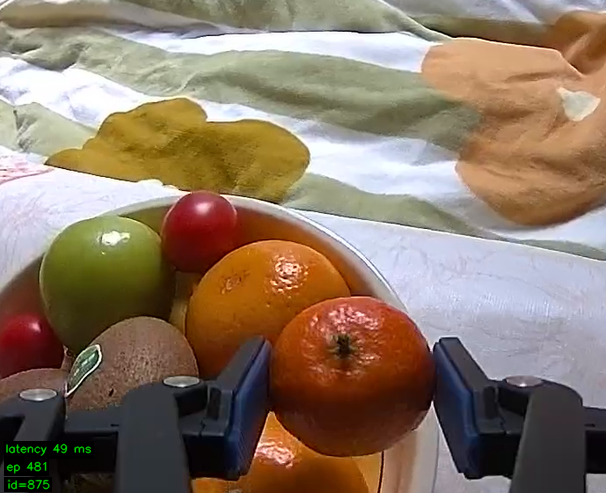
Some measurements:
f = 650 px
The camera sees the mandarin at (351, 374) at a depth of twelve centimetres.
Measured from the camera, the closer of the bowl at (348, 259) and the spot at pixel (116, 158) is the bowl at (348, 259).
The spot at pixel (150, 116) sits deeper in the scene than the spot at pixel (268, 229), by forty centimetres.
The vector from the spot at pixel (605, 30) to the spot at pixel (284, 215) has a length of forty-seven centimetres.
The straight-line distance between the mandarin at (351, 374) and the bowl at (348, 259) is eleven centimetres.
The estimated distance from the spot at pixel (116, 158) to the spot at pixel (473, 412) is fifty-eight centimetres.
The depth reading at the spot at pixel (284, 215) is twenty-five centimetres.
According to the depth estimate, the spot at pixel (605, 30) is fifty-six centimetres from the camera.
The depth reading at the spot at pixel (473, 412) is ten centimetres.
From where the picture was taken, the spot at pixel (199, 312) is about twenty-two centimetres away.
